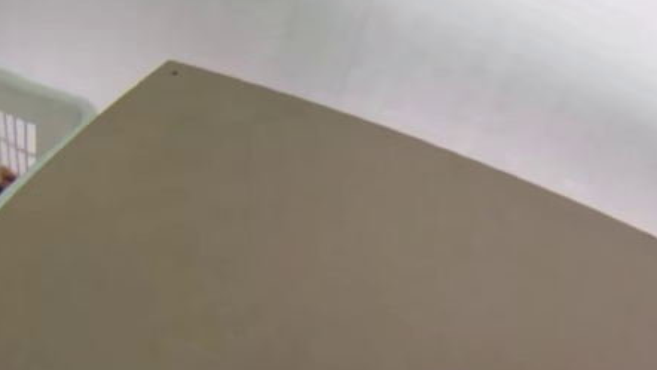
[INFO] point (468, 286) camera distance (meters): 0.381
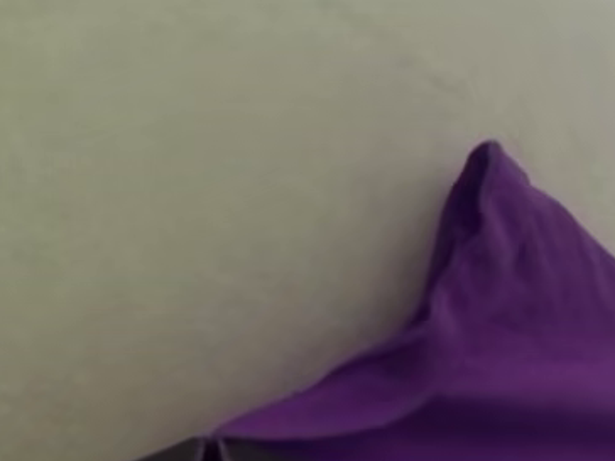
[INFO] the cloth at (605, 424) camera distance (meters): 0.165
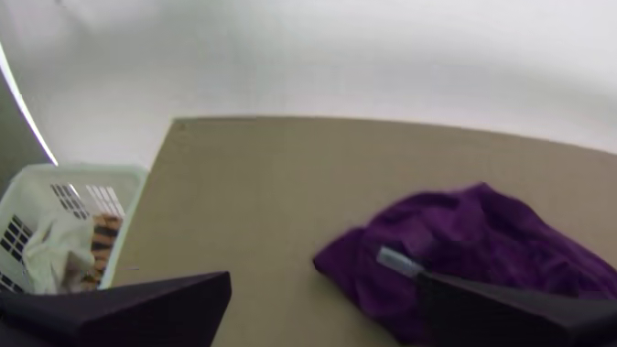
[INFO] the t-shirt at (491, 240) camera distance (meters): 0.312
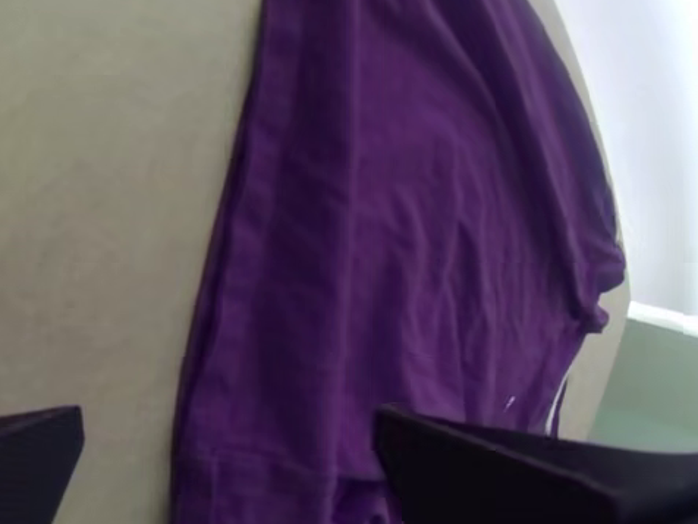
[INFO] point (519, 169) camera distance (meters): 0.378
